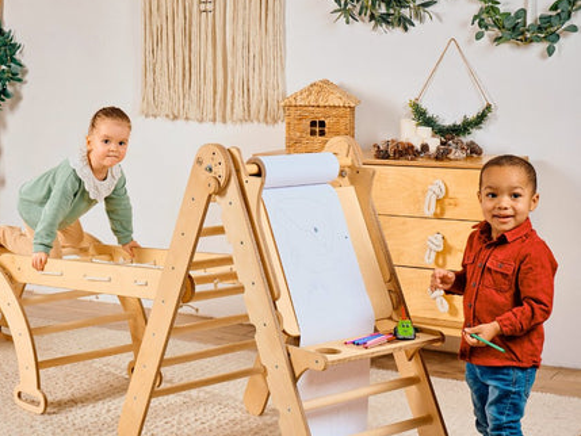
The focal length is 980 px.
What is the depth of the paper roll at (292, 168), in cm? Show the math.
Edge pixels: (263, 172), (339, 166)
Physical size ≈ 19.2 cm
Size in the image = √((339 - 263)² + (172 - 166)²) = 76 px
Depth = focal length · physical size / size in the image = 980 · 19.2 / 76 = 247.6 cm
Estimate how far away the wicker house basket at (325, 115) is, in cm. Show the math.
Edge pixels: (283, 104), (358, 104)
Physical size ≈ 29.1 cm
Size in the image = 358 - 283 = 75 px
Depth = focal length · physical size / size in the image = 980 · 29.1 / 75 = 380.2 cm
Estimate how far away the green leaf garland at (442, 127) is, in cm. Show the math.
Edge pixels: (409, 108), (493, 111)
Physical size ≈ 31.7 cm
Size in the image = √((493 - 409)² + (111 - 108)²) = 84 px
Depth = focal length · physical size / size in the image = 980 · 31.7 / 84 = 369.8 cm
